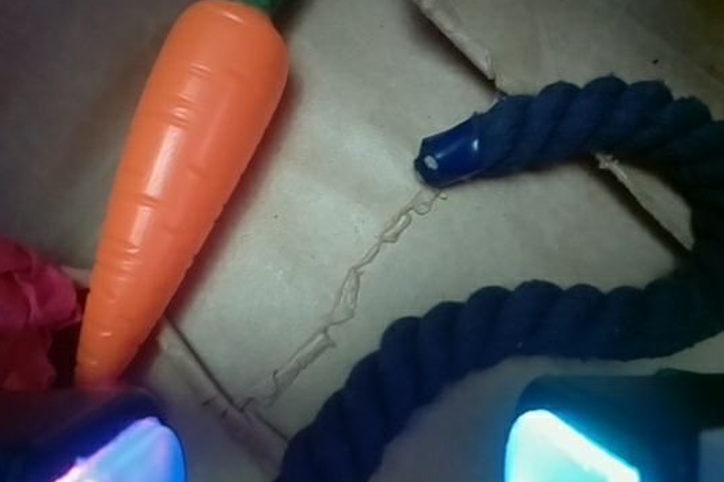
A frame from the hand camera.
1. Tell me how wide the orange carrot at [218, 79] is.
Roughly 0.9 inches.
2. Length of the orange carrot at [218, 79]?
close to 3.7 inches
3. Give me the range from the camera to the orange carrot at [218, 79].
3.9 inches from the camera.
